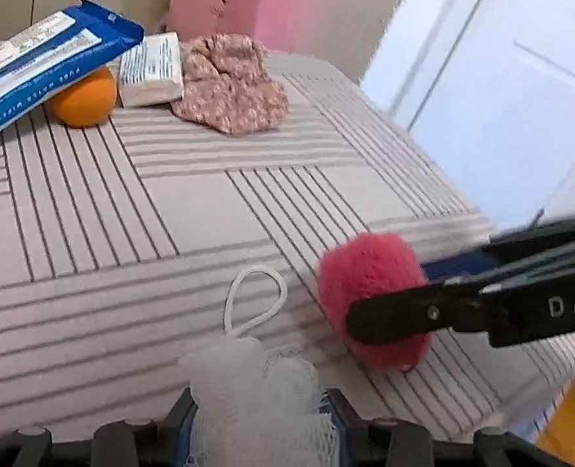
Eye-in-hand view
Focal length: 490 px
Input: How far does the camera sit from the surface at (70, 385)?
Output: 16.2 centimetres
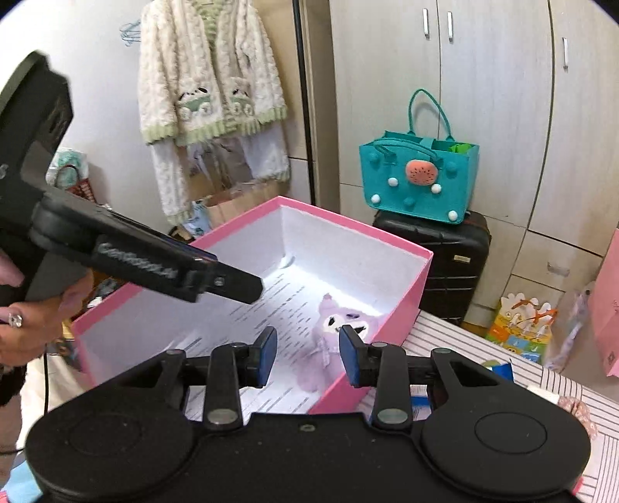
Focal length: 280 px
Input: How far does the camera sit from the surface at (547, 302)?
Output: 80.5 centimetres
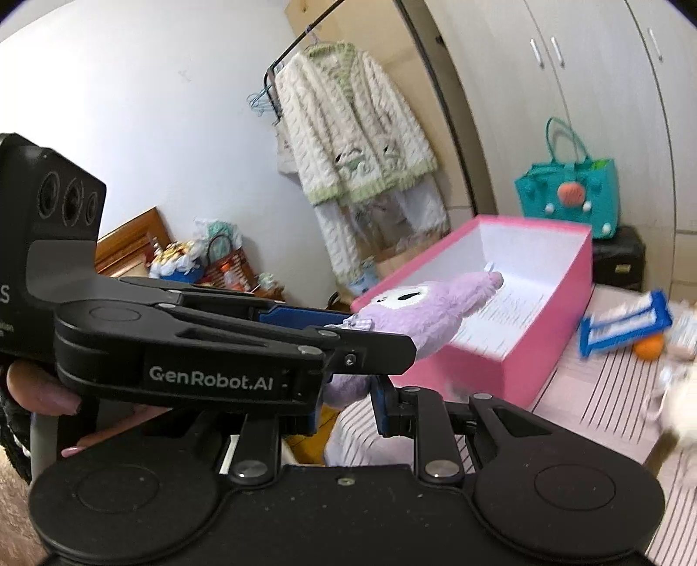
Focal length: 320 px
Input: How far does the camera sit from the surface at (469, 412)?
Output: 9.0 centimetres
